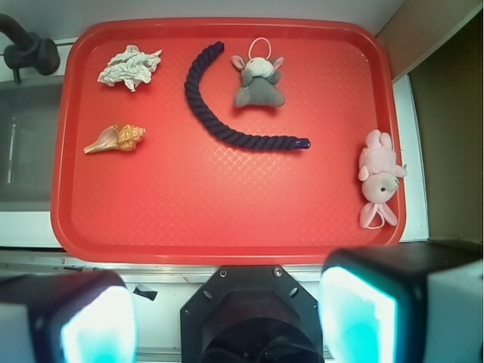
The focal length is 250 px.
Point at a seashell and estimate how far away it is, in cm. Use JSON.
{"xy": [116, 139], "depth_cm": 27.3}
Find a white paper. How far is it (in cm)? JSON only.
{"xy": [129, 66], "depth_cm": 28.7}
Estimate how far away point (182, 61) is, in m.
0.311
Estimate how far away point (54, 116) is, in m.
0.300
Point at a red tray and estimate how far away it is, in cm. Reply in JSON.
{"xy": [227, 227], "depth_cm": 29.0}
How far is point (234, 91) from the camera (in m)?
0.309
